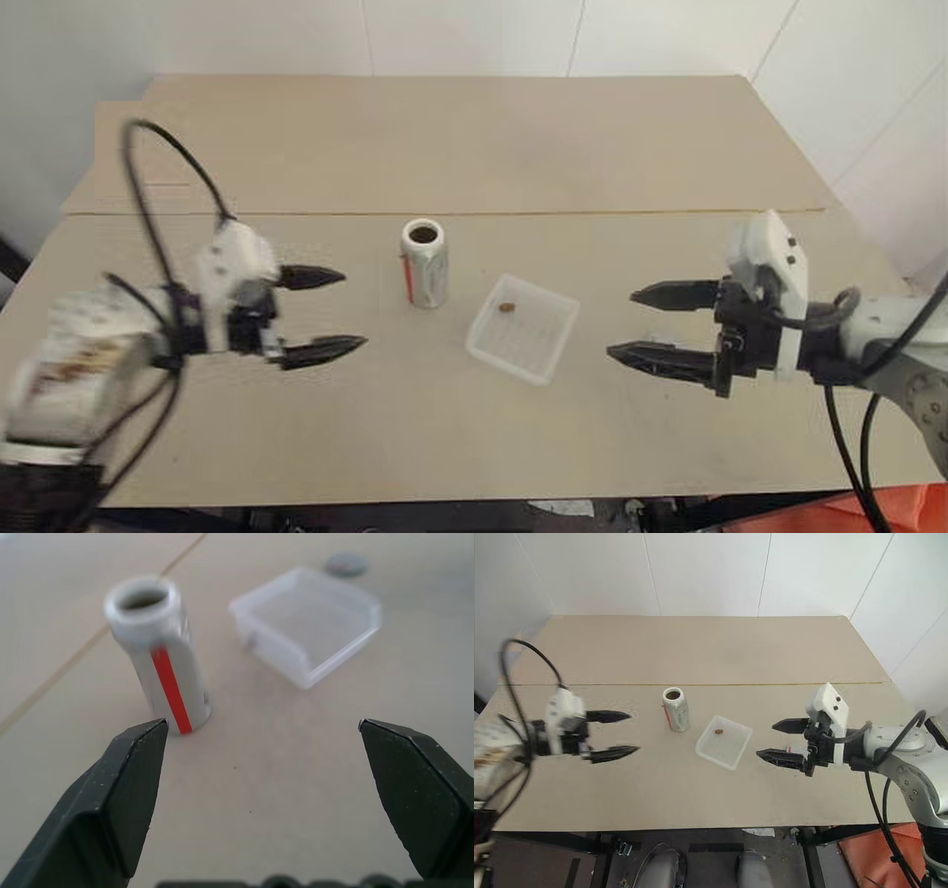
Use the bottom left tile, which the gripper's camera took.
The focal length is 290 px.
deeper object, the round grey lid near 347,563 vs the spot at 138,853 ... round grey lid near 347,563
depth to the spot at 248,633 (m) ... 0.262
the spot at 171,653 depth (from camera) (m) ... 0.172
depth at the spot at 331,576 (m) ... 0.341
